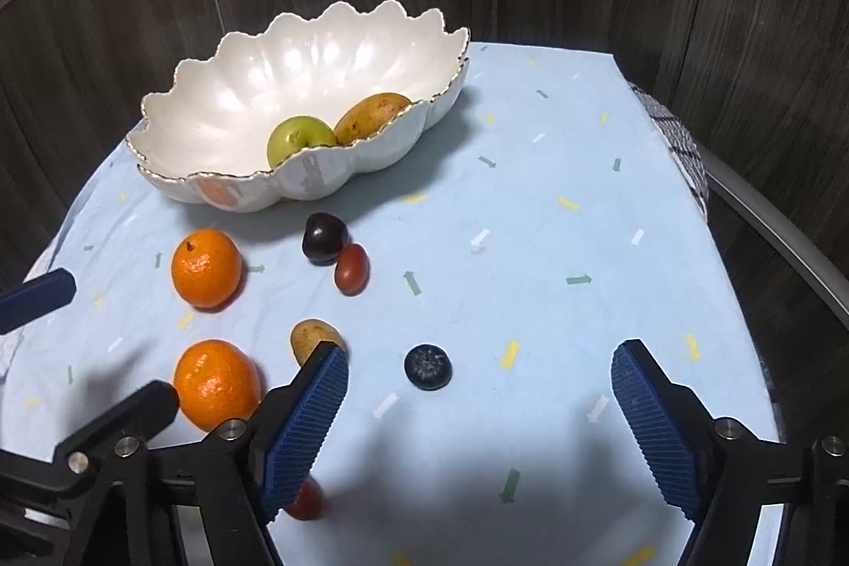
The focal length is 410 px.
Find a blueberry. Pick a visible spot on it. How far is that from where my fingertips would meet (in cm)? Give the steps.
Where the fingertips would meet: pixel (483, 346), depth ≈ 12.9 cm
Blueberry: pixel (428, 366), depth ≈ 17.2 cm
Forward = object depth - fingertip depth = 17.2 - 12.9 = 4.3 cm
Right of the fingertips ≈ -2.3 cm
Down from the fingertips ≈ 2.2 cm
Straight-line distance = √(forward² + right² + down²) = √(4.3² + (-2.3)² + 2.2²) = 5.3 cm
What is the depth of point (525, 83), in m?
0.364
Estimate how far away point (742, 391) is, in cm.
16.0
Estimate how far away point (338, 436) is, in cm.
15.7
